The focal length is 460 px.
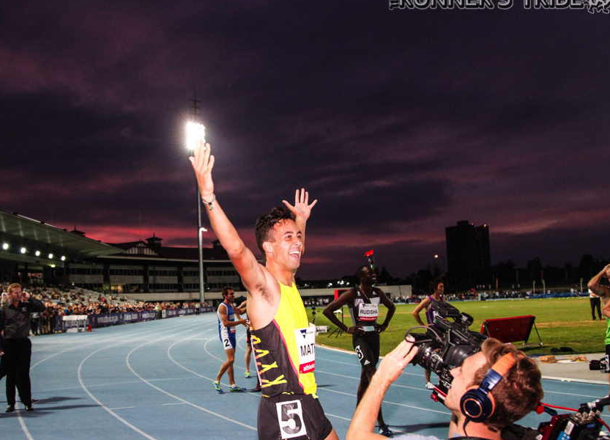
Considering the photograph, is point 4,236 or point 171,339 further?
point 4,236

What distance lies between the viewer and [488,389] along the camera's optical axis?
1859 mm

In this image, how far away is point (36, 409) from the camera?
323 inches

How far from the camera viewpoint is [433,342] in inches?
88.5

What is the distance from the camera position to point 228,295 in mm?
10456

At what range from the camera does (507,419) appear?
1880 mm

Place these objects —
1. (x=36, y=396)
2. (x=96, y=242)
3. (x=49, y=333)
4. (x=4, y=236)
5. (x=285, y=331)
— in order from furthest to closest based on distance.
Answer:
(x=96, y=242), (x=4, y=236), (x=49, y=333), (x=36, y=396), (x=285, y=331)

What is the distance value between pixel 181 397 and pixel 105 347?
12.4 metres

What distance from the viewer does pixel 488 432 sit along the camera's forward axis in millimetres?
1973

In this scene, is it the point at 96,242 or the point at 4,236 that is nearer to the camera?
the point at 4,236

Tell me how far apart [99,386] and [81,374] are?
2.40m

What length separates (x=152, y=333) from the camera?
2765 cm

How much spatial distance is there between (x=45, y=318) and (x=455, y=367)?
3157 centimetres

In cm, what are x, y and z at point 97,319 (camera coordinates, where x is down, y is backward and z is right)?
(749, -3374, -1562)

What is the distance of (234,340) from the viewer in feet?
34.3

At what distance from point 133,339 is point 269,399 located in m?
23.3

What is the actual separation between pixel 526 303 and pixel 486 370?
54813mm

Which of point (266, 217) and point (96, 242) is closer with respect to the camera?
point (266, 217)

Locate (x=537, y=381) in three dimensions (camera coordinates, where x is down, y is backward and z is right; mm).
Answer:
(664, -1896, 953)

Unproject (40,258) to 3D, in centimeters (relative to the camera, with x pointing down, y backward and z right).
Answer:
(446, -5166, -3055)

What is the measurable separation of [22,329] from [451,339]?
831cm

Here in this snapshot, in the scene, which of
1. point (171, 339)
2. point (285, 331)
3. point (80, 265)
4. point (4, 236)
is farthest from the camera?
point (80, 265)

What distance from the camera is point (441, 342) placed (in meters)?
2.24
